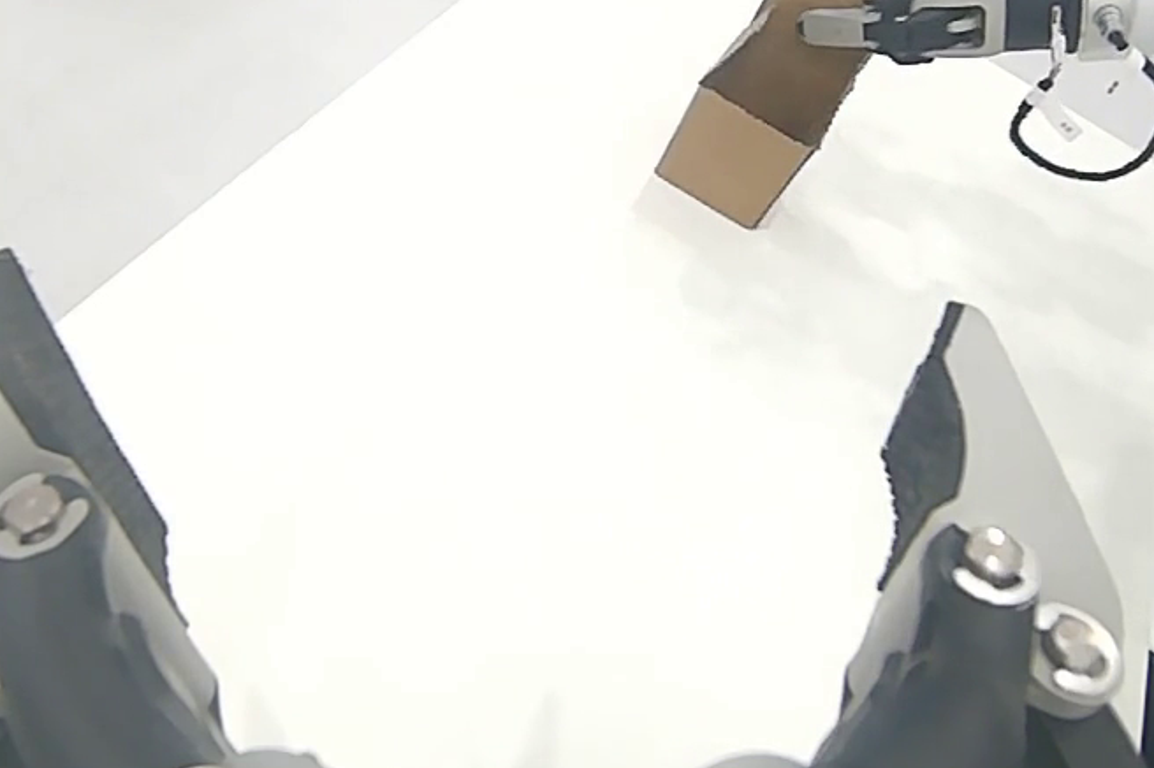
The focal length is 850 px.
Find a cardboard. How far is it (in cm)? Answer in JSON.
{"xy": [746, 141], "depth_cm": 53.7}
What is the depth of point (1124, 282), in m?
0.65
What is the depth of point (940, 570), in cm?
8.4
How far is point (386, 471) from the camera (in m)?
0.42
